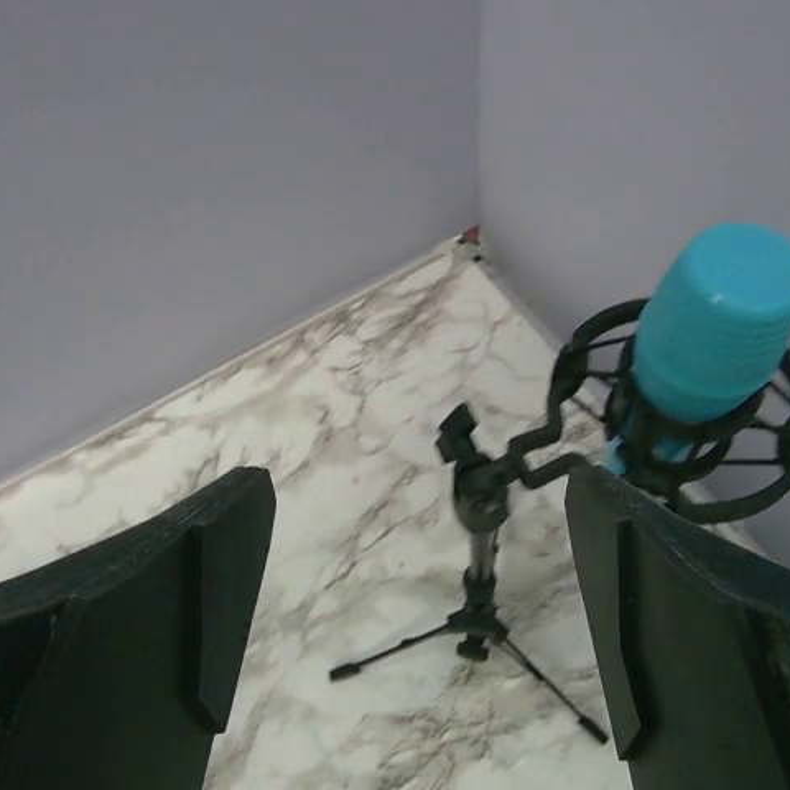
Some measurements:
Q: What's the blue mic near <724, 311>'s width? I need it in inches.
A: 1.6
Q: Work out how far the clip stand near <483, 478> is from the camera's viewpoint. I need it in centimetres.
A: 23.3
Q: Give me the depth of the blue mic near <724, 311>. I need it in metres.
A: 0.178
